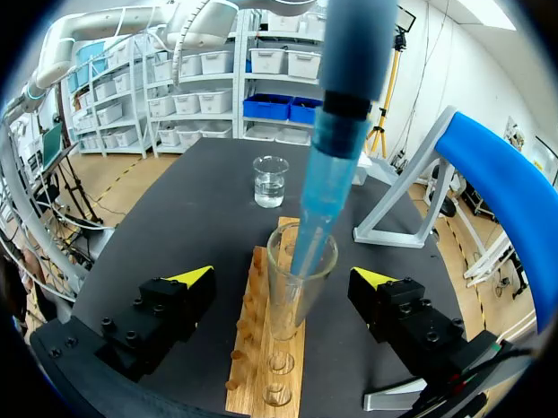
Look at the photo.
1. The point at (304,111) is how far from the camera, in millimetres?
1449 mm
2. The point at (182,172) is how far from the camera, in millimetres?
450 mm
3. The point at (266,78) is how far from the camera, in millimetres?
1339 mm
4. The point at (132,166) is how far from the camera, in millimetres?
1861 mm
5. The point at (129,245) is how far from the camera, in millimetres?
267 mm
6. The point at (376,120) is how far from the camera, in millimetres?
1838 mm
